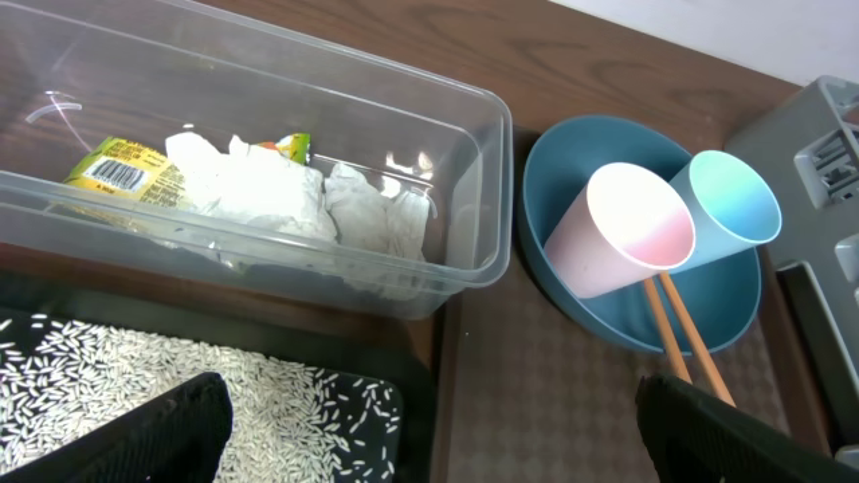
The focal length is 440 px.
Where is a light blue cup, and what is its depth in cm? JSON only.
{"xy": [726, 193], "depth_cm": 33.3}
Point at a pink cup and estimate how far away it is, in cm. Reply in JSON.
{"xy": [619, 226], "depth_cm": 31.3}
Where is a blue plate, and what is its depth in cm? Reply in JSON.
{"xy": [592, 141], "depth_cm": 37.7}
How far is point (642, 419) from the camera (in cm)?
9.6
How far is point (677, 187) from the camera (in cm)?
31.0
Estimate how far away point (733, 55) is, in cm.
56.8
